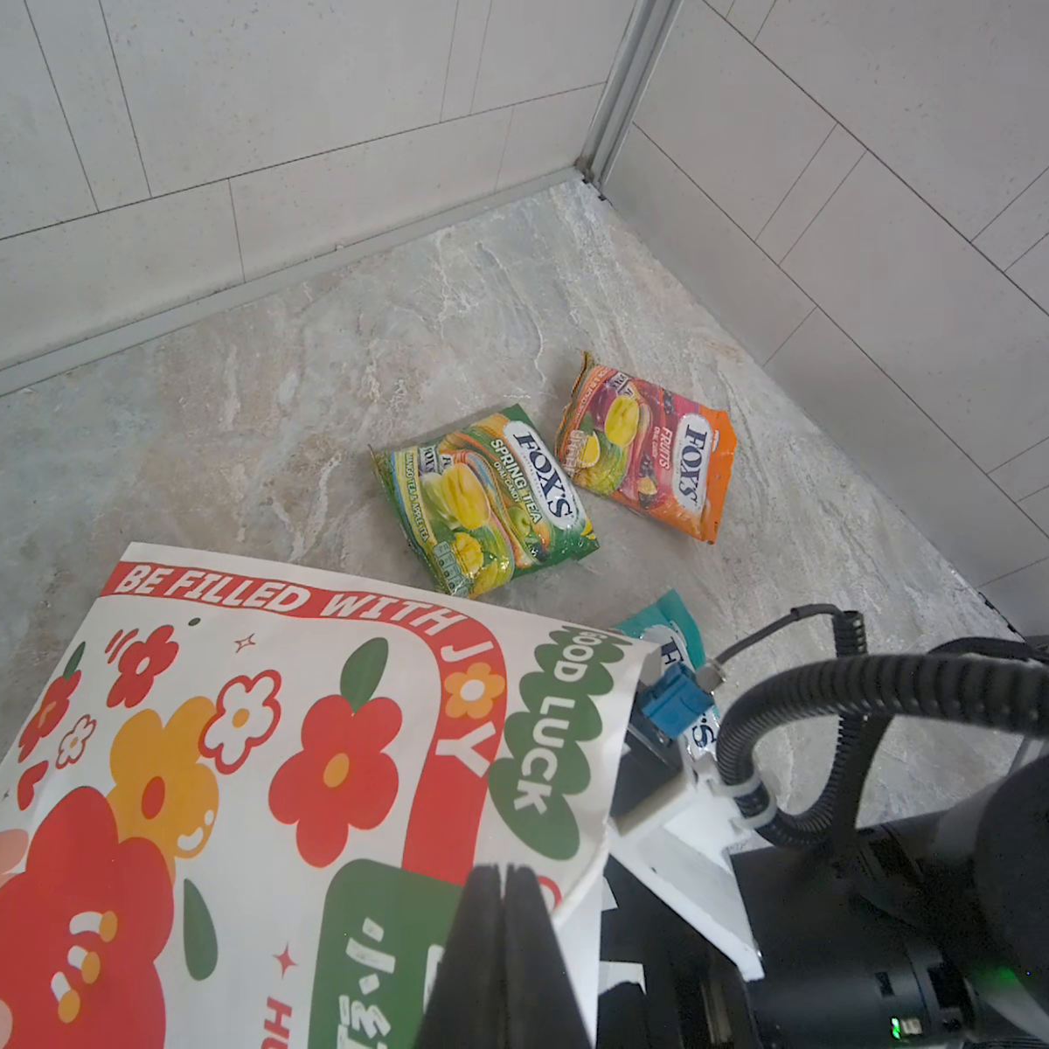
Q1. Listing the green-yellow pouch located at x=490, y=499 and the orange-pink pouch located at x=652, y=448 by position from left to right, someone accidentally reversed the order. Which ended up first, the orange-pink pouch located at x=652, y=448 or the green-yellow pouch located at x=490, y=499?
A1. the orange-pink pouch

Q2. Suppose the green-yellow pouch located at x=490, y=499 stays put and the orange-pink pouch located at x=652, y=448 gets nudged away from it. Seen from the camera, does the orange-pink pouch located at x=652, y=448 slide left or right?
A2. right

